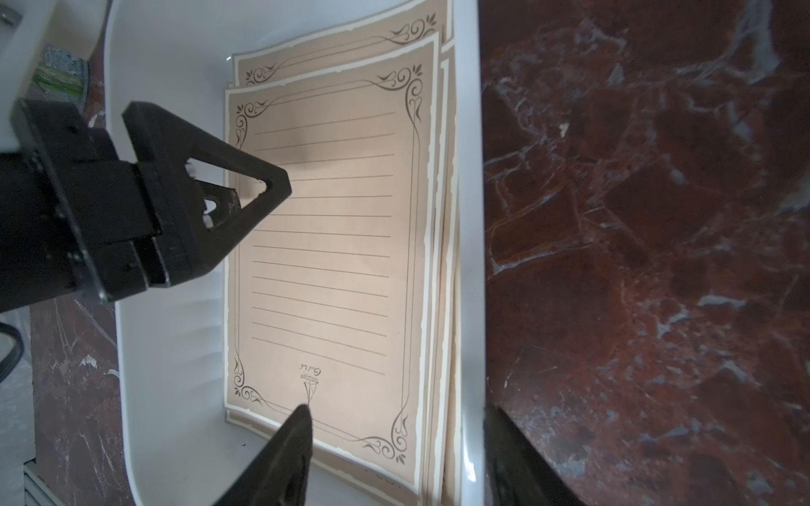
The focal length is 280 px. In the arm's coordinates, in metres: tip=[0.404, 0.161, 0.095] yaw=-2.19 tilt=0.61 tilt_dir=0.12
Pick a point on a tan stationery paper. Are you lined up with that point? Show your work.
Tan stationery paper: pixel (330, 267)
Where the gripper would land if lowered straight down: (453, 346)
Error right in the image ≈ -0.089 m
Error up in the image ≈ 0.039 m
Image right, in the arm's axes = (cos(yaw), sin(yaw)) = (cos(-2.19), sin(-2.19)) = (-0.580, -0.814)
Image up, in the arm's axes = (-sin(yaw), cos(yaw)) = (0.814, -0.580)
Move = error right * image right + error up * image up = -0.089 * (-0.580, -0.814) + 0.039 * (0.814, -0.580) = (0.083, 0.050) m
Target = tip + move = (0.404, 0.161) + (0.083, 0.050) = (0.487, 0.211) m
Distance to move = sqrt(0.083^2 + 0.050^2) = 0.097 m
Lined up (within 0.02 m)? 0.097 >= 0.02, so no
